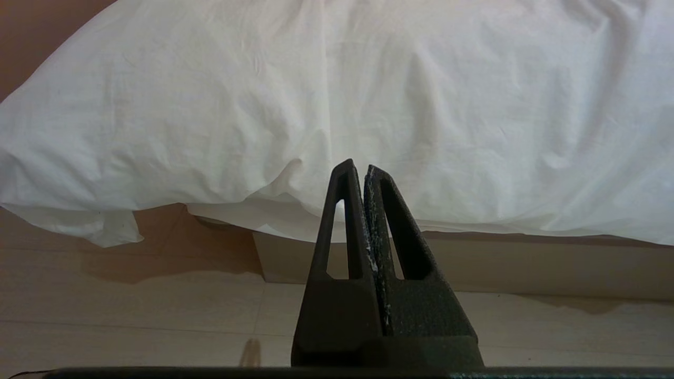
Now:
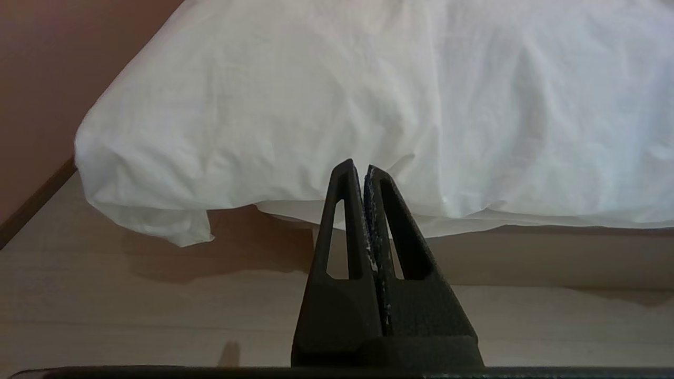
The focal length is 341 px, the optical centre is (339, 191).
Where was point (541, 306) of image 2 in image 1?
[485, 311]
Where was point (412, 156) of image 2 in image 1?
[298, 160]
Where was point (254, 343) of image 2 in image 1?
[193, 345]
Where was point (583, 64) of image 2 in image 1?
[475, 71]
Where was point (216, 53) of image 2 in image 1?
[117, 57]
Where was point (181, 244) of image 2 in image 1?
[103, 244]
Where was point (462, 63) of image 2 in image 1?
[355, 69]
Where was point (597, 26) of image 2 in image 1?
[492, 34]
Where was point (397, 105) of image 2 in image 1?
[280, 110]
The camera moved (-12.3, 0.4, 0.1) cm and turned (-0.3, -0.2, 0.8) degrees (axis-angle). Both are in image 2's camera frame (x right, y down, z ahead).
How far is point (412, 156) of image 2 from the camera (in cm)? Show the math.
Same point in image 1: (298, 160)
Lens distortion: small
Without the rotation = (298, 160) rotated by (0.3, 0.2, -0.8) degrees = (299, 159)
Disparity in x = 299 - 412 = -113 px
Pixels from centre = 299 - 339 = -40 px
Depth = (focal length · move right - pixels from centre · move ahead) / disparity = (341 · (-12.3) - (-40) · 0.1) / (-113) = (-4194.3 - (-4)) / (-113) = -4190.3 / (-113) = 37.1 cm
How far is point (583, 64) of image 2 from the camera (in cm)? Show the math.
Same point in image 1: (475, 71)
Lens distortion: small
Without the rotation = (475, 71) rotated by (0.3, 0.2, -0.8) degrees = (475, 67)
Disparity in x = 475 - 583 = -108 px
Pixels from centre = 475 - 339 = 136 px
Depth = (focal length · move right - pixels from centre · move ahead) / disparity = (341 · (-12.3) - 136 · 0.1) / (-108) = (-4194.3 - 13.6) / (-108) = -4207.9 / (-108) = 39.0 cm
